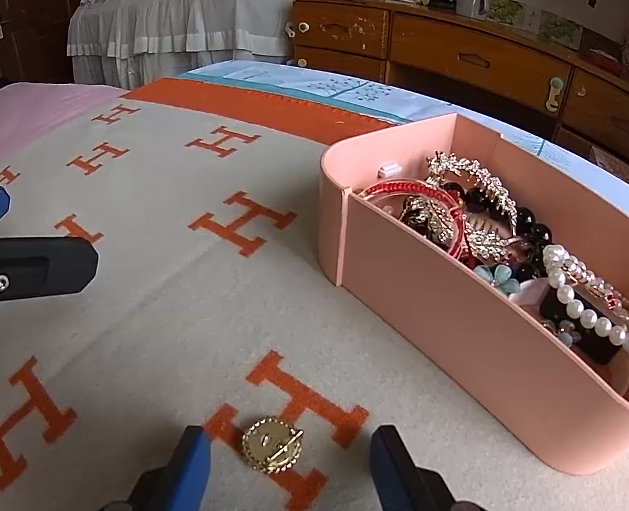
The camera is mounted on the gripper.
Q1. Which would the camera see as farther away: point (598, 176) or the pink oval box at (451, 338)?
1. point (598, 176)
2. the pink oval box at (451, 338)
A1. 1

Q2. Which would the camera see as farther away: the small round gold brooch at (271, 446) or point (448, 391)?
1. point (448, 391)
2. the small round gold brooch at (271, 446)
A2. 1

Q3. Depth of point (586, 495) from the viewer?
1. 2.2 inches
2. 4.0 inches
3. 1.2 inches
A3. 2

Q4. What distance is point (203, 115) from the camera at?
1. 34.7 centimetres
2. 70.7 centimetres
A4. 1

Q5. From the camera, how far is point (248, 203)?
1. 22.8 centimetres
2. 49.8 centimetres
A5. 1

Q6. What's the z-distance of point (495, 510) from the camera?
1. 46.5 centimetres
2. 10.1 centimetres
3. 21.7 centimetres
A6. 2

